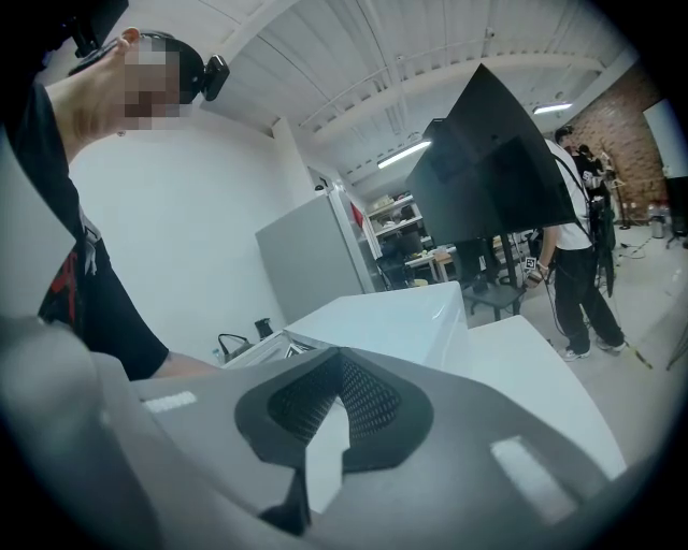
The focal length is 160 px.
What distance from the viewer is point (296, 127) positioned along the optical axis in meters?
1.507

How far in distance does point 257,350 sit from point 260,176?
1371 millimetres

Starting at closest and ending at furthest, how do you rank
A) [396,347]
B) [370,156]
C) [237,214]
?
[396,347], [237,214], [370,156]

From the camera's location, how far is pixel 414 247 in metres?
2.673

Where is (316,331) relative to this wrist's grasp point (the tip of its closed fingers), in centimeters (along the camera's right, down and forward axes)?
(-5.8, 9.8, 26.5)

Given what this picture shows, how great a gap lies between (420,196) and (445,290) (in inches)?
51.03

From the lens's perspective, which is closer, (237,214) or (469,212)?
(469,212)

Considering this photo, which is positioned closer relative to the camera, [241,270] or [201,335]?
[201,335]

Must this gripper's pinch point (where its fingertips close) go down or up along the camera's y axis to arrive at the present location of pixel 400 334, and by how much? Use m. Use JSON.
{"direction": "down", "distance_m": 0.049}

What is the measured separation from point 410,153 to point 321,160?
5.132ft

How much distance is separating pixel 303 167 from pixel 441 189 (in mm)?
1208

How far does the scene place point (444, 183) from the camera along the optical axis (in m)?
0.933

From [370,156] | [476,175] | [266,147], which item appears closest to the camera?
[476,175]

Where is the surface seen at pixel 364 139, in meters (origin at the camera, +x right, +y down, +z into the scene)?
(0.351, -2.158, 2.284)

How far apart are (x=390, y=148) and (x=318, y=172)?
2116mm

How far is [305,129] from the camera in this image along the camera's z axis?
1695 mm

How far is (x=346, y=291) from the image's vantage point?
773mm

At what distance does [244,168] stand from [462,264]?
2359mm

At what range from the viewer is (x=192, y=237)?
662 mm

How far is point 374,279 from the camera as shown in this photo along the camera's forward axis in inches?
31.14

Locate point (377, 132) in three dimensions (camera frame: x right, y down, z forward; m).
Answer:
(0.555, -2.220, 2.176)

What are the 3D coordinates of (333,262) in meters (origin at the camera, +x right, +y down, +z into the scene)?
(-0.048, -0.027, 0.773)

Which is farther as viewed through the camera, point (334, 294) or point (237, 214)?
point (237, 214)

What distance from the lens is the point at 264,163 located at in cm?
126.6

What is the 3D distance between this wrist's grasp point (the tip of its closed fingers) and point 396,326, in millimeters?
192

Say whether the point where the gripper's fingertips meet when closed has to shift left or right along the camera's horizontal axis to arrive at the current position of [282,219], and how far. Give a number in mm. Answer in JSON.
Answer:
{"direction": "left", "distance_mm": 325}

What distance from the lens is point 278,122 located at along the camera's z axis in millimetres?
1404
